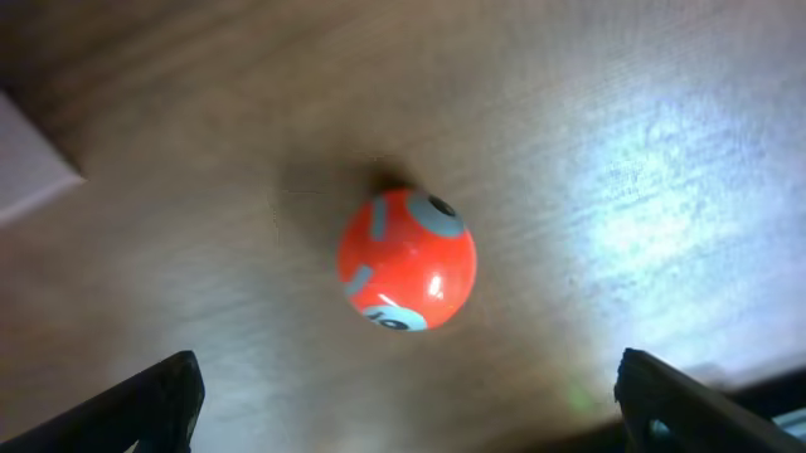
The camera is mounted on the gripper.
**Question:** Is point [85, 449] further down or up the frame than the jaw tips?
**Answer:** Down

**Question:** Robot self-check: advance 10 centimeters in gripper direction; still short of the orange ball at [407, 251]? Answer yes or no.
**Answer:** No

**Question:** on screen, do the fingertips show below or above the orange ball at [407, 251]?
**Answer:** Below

